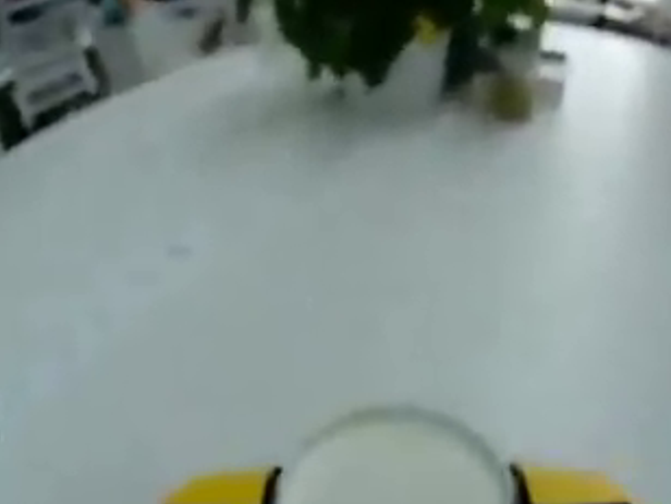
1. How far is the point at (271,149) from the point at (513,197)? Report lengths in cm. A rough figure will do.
27 centimeters
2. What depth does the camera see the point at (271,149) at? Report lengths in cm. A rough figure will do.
51 centimeters
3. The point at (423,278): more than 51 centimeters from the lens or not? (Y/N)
N
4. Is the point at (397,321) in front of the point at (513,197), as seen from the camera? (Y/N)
Y
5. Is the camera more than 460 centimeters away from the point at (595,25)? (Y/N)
N
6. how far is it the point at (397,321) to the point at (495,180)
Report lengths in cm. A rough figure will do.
21 centimeters
